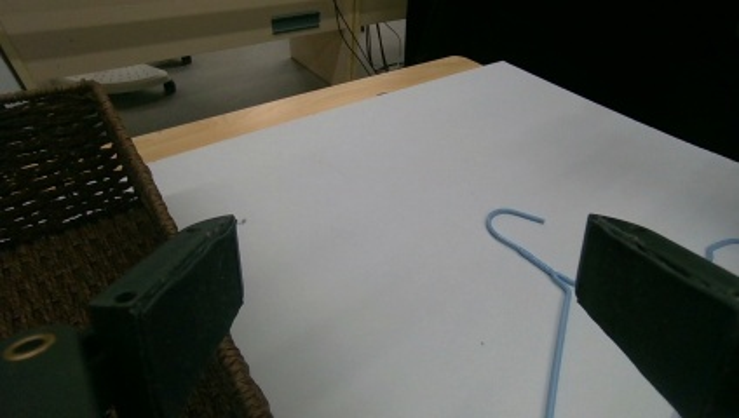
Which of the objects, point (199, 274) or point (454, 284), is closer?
point (199, 274)

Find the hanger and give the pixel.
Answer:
[542,262]

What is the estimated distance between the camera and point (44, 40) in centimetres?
104.9

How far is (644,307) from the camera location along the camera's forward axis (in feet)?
0.243

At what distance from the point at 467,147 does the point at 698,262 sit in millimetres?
412

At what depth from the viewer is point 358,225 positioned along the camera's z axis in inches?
13.97

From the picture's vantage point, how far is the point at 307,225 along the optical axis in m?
0.350

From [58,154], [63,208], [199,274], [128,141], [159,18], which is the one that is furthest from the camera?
[159,18]

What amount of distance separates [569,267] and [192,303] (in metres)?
0.337

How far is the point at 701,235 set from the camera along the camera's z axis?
0.374 metres

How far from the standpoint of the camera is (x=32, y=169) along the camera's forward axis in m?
0.282

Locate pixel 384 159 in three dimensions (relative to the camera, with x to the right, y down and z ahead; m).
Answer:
(0.017, -0.058, 0.436)

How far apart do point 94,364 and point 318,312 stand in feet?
0.764

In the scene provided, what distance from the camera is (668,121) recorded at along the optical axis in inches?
32.77

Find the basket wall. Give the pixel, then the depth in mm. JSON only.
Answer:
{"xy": [70, 199], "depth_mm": 309}

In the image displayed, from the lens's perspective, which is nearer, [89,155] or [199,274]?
[199,274]

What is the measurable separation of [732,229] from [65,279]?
24.07 inches

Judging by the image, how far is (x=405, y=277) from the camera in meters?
0.314

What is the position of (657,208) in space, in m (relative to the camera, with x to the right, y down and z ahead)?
(0.309, -0.001, 0.402)
